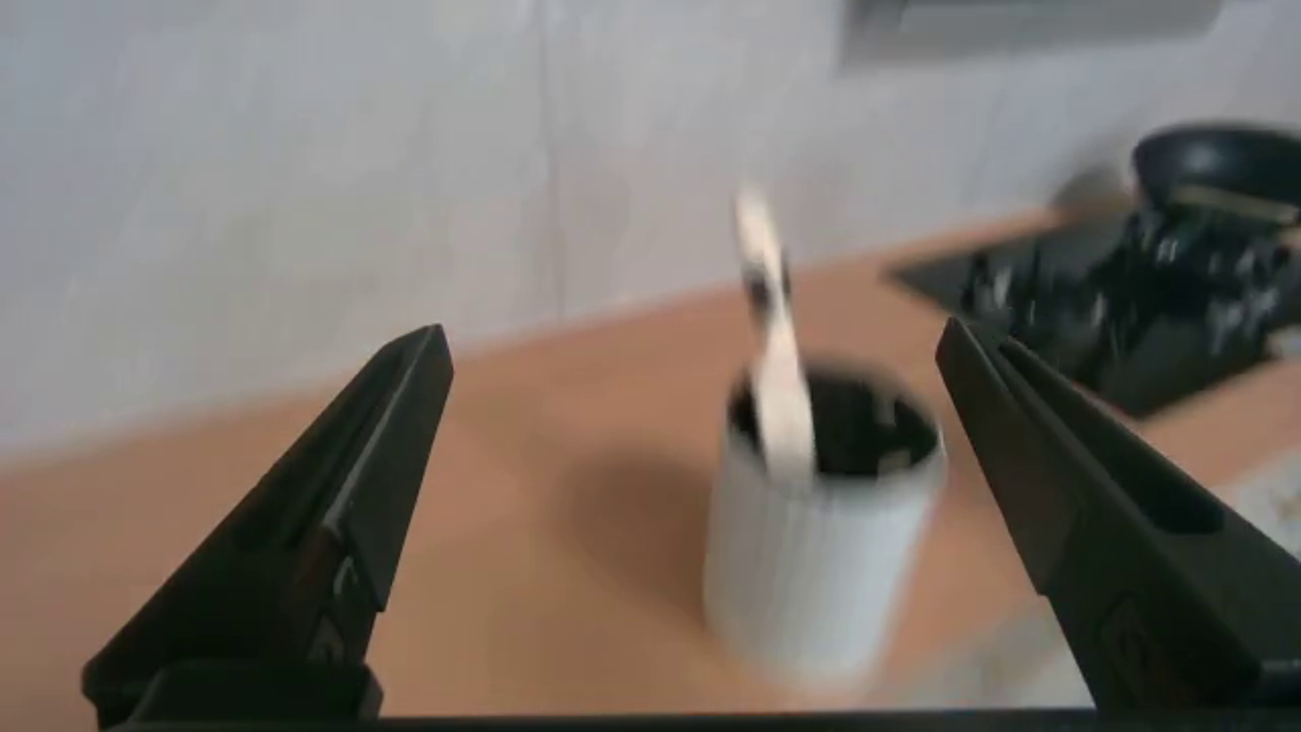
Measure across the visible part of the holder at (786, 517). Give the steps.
Actual size ≈ 13.5 cm
Endpoints: (712, 504), (916, 541)
Size in the image = √((916 - 712)² + (541 - 504)²) = 207 px
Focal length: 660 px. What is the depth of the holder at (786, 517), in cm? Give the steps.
Distance from the camera = focal length · actual size / size in the image = 660 · 13.5 / 207 = 43.0 cm
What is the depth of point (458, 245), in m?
0.79
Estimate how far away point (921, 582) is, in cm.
56.9
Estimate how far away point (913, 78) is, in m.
0.79
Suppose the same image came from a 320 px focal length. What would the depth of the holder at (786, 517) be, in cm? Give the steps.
Distance from the camera = focal length · actual size / size in the image = 320 · 13.5 / 207 = 20.9 cm
